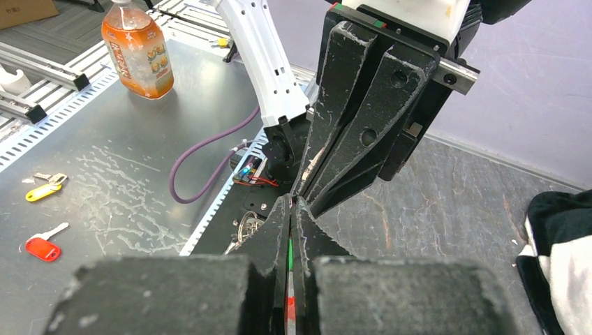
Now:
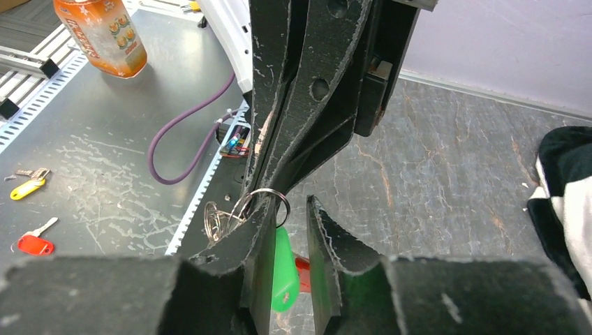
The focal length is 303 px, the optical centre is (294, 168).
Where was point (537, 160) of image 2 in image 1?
[526, 219]
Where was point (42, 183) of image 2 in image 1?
[58, 188]
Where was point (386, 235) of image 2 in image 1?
hidden
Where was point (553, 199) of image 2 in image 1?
[541, 258]
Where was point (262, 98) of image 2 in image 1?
[317, 136]
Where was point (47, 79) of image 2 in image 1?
[76, 91]
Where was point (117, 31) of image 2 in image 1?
[153, 57]
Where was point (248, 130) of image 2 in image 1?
[260, 161]
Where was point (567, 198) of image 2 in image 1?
[554, 258]
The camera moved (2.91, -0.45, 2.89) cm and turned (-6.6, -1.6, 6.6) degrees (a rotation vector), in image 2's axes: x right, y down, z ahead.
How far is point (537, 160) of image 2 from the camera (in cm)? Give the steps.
Same point in image 1: (526, 219)
Lens distortion: small
With the camera's turn undone = (526, 219) rotated by (6.6, 1.6, -6.6) degrees = (540, 157)
Shift in x = 540 - 537 = 3 px, too small to triangulate
Estimated depth ≈ 50.7 cm
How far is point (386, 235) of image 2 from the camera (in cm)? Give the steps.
Same point in image 1: hidden, so can't triangulate
Estimated depth ≈ 45.0 cm
